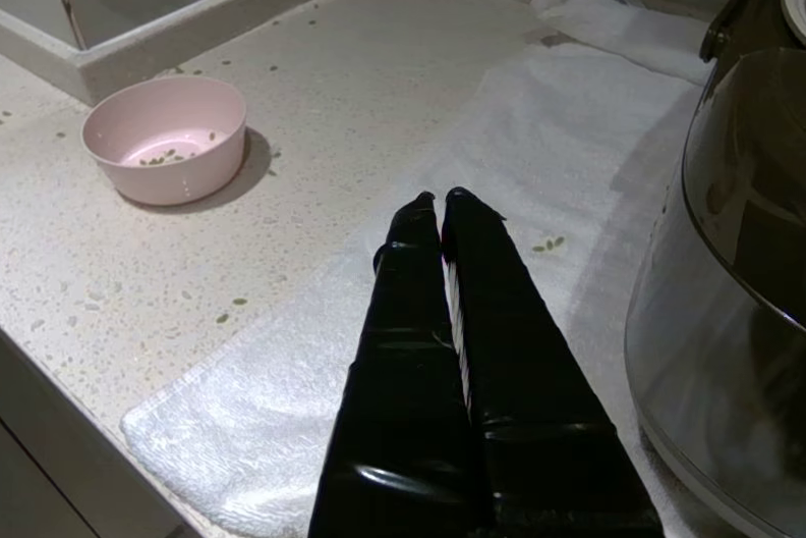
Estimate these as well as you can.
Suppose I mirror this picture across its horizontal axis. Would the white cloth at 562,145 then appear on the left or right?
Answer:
Right.
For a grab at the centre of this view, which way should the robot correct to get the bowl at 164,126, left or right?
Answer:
Left.
